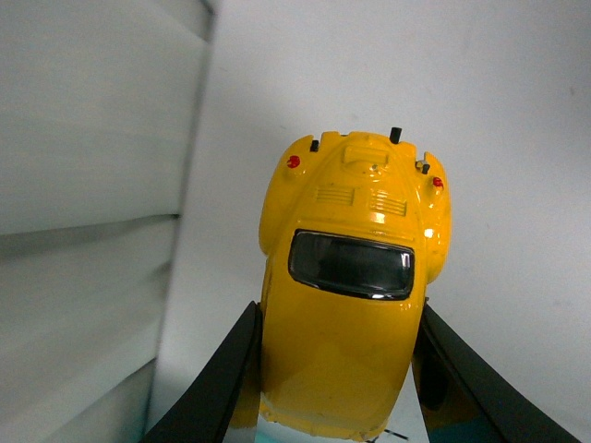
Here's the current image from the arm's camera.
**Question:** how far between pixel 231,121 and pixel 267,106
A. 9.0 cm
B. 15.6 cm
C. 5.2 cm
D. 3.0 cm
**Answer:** D

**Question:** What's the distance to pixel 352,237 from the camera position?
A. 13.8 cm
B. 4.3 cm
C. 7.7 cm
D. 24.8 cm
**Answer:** C

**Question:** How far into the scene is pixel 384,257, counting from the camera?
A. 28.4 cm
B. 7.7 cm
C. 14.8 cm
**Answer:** B

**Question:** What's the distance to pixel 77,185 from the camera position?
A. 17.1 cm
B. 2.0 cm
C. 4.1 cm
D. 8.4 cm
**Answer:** A

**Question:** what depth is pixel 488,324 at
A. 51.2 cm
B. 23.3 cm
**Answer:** B

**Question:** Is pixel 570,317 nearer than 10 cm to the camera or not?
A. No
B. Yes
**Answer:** A

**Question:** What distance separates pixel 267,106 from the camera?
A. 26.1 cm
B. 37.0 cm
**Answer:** A

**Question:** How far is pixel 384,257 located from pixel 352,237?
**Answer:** 0.8 cm

